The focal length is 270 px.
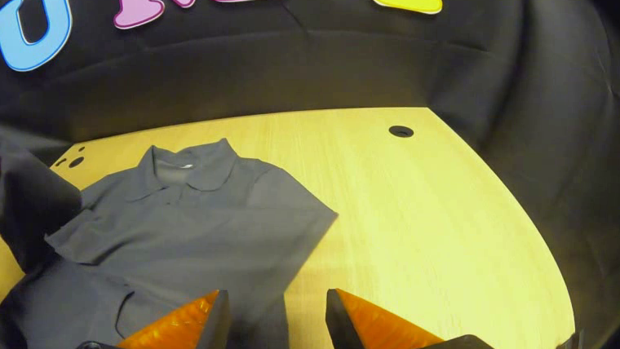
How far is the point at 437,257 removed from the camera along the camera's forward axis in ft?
0.915

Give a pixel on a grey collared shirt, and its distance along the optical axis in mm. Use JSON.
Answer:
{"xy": [203, 226], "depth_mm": 328}

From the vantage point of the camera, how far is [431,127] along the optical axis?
1.848 feet

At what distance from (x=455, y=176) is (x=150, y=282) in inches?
19.23

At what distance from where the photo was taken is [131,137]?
1.968 feet

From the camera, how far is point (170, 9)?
1.185 ft

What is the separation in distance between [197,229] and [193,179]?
13.2 centimetres

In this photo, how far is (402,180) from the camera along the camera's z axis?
0.411 meters

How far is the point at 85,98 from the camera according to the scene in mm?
472

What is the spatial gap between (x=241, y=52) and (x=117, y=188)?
1.315 ft

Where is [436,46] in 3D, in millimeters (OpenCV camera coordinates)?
(307, -335, 497)

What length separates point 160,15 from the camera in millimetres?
363

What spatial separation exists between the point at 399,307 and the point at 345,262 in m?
0.087

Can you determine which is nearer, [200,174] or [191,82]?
[200,174]

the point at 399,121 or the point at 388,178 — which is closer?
the point at 388,178

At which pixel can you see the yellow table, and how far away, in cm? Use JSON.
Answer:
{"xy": [438, 226], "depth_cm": 32.1}

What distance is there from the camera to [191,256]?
0.915 ft

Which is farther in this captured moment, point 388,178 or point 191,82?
point 191,82

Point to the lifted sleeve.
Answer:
[23, 201]

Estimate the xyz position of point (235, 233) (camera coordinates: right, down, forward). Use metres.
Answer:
(-0.092, 0.084, 0.312)
